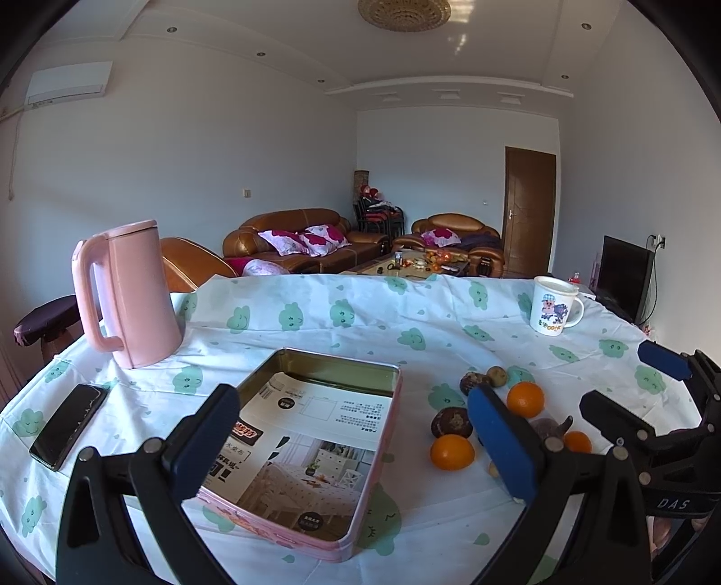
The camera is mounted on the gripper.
[request] For this photo, is the point at (326, 287) or the point at (386, 447) closer to the camera?
[reply] The point at (386, 447), by the look of it.
[request] From the viewpoint of this shot, is the point at (175, 216) under 120 centimeters away? (Y/N)
[reply] N
[request] The point at (294, 308): less than 20 centimeters from camera? (Y/N)
[reply] N
[request] what depth is the point at (559, 186) at
[reply] I'd estimate 315.2 centimeters.
[request] How far apart, point to point, are the point at (294, 308) and the point at (559, 186)?
[reply] About 471.7 centimeters apart.
